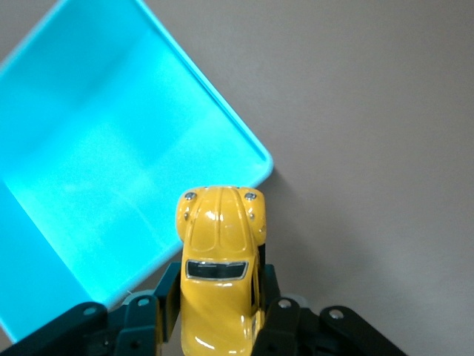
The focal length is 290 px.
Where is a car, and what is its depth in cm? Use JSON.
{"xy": [220, 259], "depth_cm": 14.3}
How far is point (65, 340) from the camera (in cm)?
9.4
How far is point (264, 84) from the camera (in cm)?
33.6
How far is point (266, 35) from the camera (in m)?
0.332
